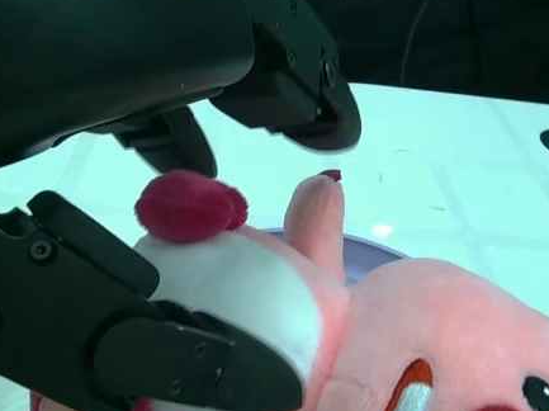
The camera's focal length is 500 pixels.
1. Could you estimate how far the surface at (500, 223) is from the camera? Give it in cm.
From the viewpoint of this photo, the surface at (500, 223) is 36.7 centimetres away.
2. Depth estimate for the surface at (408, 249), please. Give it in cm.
From the viewpoint of this photo, the surface at (408, 249) is 33.2 centimetres away.
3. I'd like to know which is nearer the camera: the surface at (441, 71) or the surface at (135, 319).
Checking the surface at (441, 71) against the surface at (135, 319), the one with less depth is the surface at (135, 319).
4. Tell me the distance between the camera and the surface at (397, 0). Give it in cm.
The camera's distance to the surface at (397, 0) comes out to 70.8 centimetres.
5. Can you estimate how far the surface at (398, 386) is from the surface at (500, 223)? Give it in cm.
The direct distance between the surface at (500, 223) and the surface at (398, 386) works out to 27.3 centimetres.
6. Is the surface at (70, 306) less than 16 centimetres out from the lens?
Yes
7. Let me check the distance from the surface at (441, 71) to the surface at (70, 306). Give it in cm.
Straight-line distance, the surface at (441, 71) to the surface at (70, 306): 78.7 centimetres.
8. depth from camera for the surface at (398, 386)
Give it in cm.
The distance from the camera to the surface at (398, 386) is 13.0 centimetres.
